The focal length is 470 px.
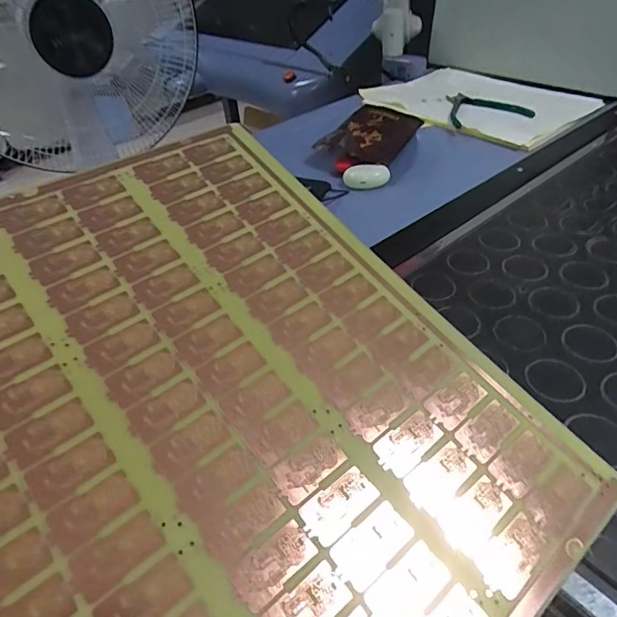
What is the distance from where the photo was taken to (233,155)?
40.5cm

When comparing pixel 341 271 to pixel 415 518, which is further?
pixel 341 271

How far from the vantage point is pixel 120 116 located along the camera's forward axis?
0.884m

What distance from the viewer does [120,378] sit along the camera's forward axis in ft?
0.930

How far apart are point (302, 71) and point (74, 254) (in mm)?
1264

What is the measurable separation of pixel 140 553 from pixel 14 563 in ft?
0.189

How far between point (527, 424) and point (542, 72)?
1033 mm

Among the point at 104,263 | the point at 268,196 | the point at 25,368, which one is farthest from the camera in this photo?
the point at 268,196

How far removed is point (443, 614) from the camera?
233mm

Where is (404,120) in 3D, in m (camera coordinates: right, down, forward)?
(0.149, -0.293, 0.734)

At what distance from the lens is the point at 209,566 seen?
237 mm

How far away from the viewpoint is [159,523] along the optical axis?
0.245 meters

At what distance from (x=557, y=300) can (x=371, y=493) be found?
0.266m

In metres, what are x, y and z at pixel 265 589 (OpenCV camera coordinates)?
(-0.021, 0.139, 0.233)

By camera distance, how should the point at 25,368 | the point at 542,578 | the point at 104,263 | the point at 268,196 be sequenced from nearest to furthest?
the point at 542,578, the point at 25,368, the point at 104,263, the point at 268,196

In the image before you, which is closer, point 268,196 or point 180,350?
point 180,350

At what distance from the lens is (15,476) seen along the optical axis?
0.247m

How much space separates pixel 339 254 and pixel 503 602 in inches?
9.51

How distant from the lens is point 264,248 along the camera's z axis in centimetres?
35.8

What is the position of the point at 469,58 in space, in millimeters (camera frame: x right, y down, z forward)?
(348, -540, 1022)

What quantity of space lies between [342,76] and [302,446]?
1.372 m

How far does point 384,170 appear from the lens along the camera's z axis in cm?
65.2
